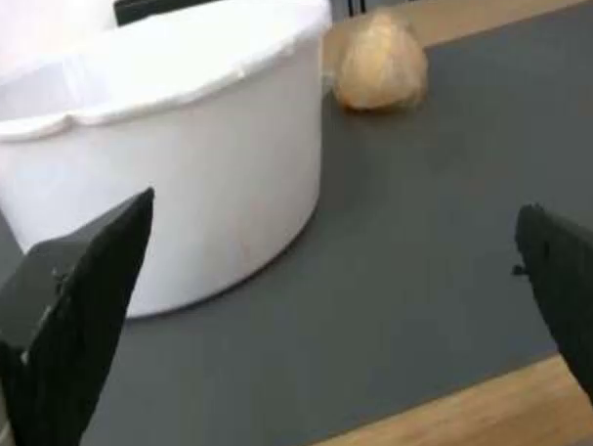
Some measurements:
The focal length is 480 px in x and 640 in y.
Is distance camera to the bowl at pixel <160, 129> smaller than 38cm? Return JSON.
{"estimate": true}
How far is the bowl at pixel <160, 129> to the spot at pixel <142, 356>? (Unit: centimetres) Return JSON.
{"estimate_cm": 8.5}
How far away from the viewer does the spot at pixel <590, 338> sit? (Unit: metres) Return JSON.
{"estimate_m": 0.098}
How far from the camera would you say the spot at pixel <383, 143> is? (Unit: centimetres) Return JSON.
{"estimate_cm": 35.9}
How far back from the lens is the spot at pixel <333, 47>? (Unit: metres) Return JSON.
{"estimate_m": 0.626}
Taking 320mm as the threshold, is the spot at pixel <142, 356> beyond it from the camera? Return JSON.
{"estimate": false}
